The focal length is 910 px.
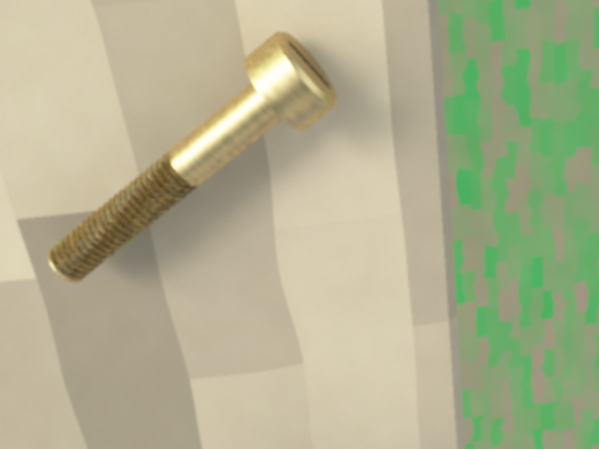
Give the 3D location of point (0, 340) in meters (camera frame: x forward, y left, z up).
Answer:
(0.182, 0.058, -0.023)

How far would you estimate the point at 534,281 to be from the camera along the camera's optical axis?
94.2 centimetres

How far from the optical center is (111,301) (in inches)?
6.99

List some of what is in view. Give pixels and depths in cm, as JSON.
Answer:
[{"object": "bolt", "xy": [238, 123], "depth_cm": 14.7}]

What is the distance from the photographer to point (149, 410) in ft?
0.627

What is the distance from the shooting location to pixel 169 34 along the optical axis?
0.151 meters

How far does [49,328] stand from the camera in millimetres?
180

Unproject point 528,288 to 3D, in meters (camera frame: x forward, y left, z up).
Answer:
(0.947, -0.241, -0.068)

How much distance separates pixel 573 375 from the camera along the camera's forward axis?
3.298 feet

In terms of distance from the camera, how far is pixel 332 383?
0.188 meters

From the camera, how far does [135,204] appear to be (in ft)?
0.509
